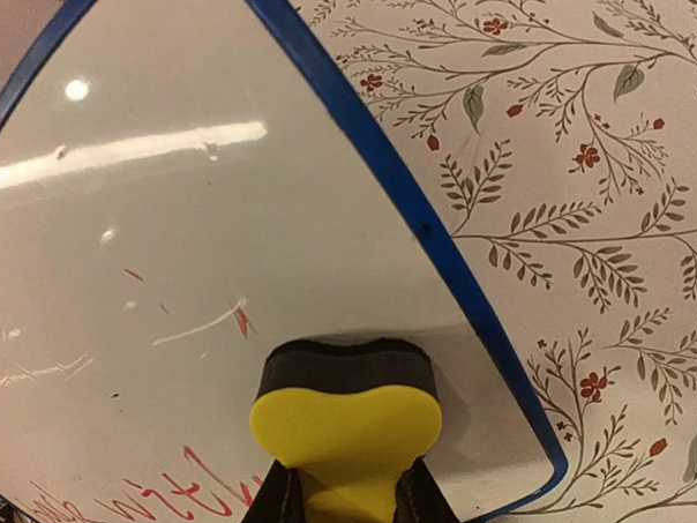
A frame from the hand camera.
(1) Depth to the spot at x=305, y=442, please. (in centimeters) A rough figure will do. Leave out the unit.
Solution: 7
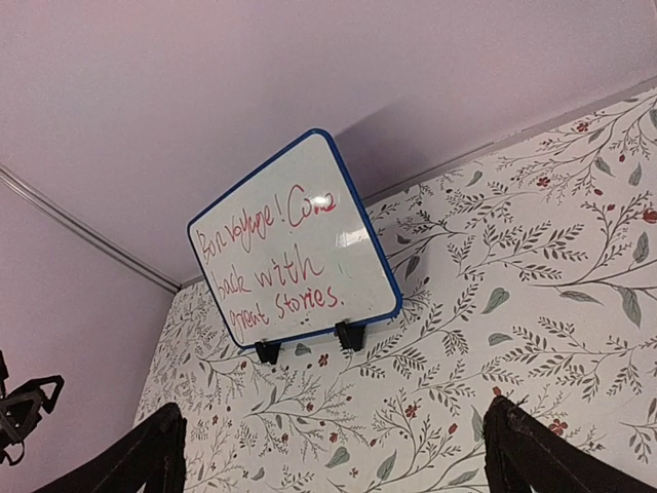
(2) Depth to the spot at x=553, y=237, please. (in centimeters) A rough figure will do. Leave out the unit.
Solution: 29
